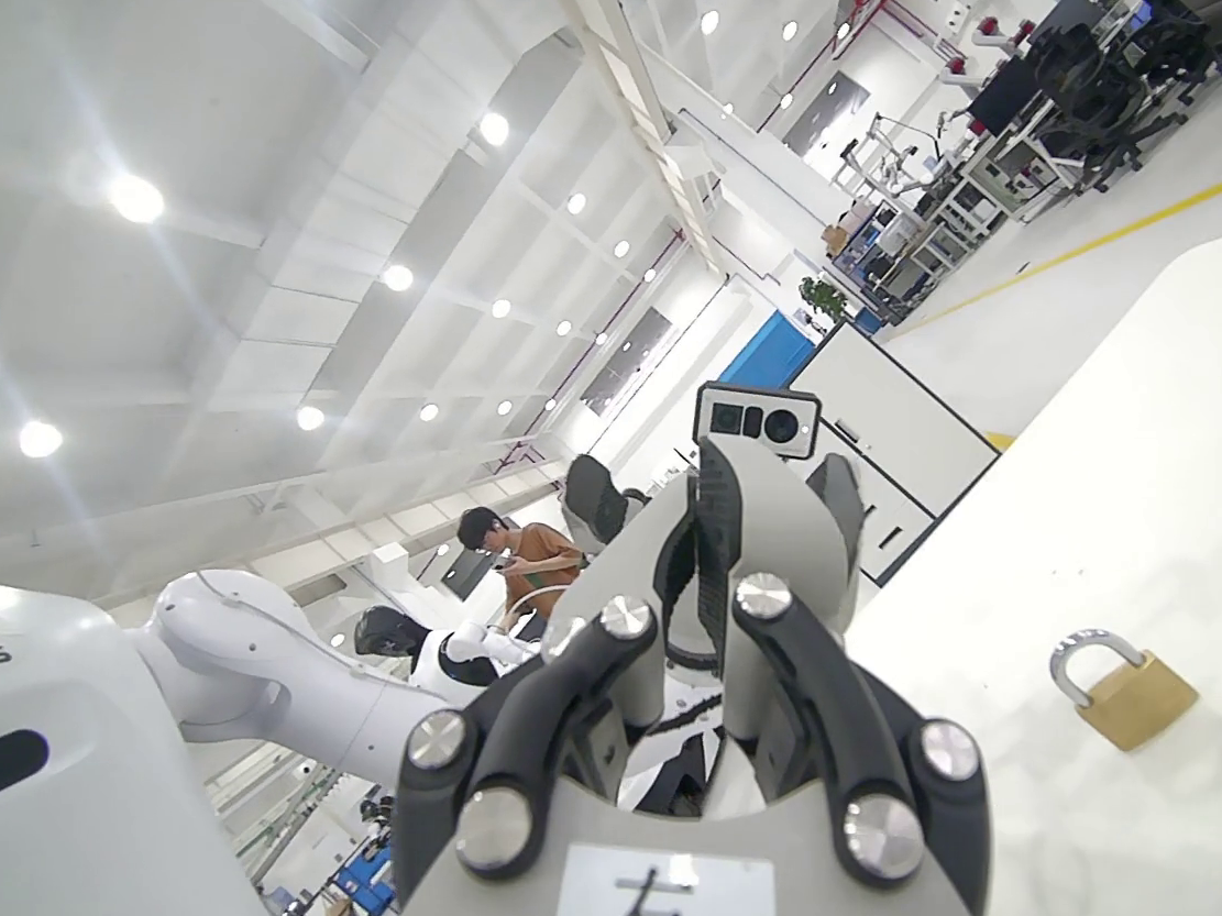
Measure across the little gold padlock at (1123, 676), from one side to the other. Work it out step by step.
Actual span ≈ 4.2 cm
Edge pixels: (1086, 721), (1145, 651)
Span in pixels = √((1145 − 1086)² + (721 − 651)²) = 92 px
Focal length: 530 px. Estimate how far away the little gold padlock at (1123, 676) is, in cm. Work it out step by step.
Depth = focal length × actual span ÷ span in pixels = 530 × 4.2 ÷ 92 = 24.2 cm
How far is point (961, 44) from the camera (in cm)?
544.2
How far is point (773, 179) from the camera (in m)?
5.187
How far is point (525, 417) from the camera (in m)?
7.236
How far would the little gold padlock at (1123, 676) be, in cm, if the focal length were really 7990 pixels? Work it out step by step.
Depth = focal length × actual span ÷ span in pixels = 7990 × 4.2 ÷ 92 = 364.8 cm
